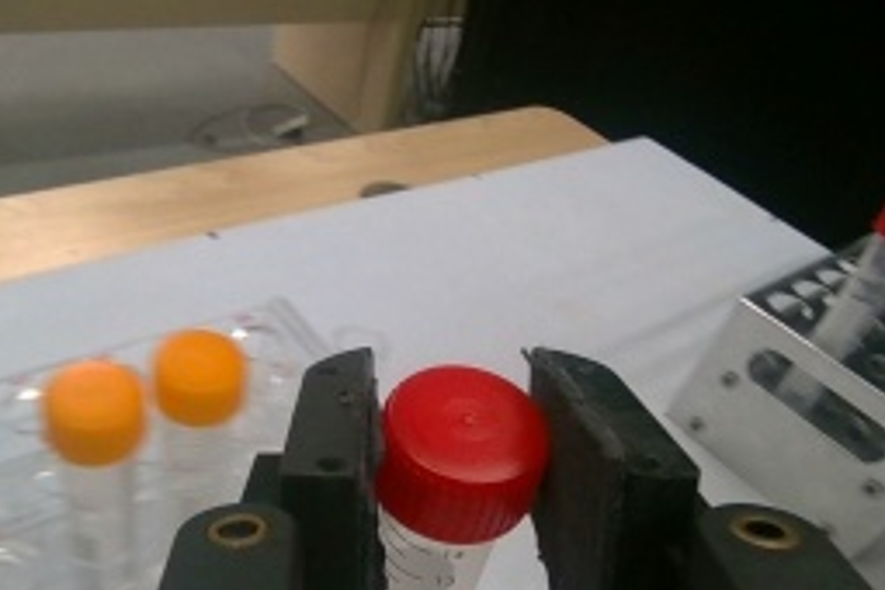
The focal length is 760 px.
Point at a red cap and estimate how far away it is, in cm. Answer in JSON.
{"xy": [463, 463], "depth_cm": 9.1}
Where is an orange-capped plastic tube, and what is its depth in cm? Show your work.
Position in the image: (95, 390)
Edges: (43, 413), (144, 413)
Apparent size = 144 − 43 = 101 px
Real size ≈ 1.9 cm
Distance from the camera = focal length × real size ÷ apparent size = 760 × 1.9 ÷ 101 = 14.3 cm
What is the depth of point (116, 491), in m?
0.17
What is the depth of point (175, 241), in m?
0.43
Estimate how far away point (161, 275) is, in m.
0.38
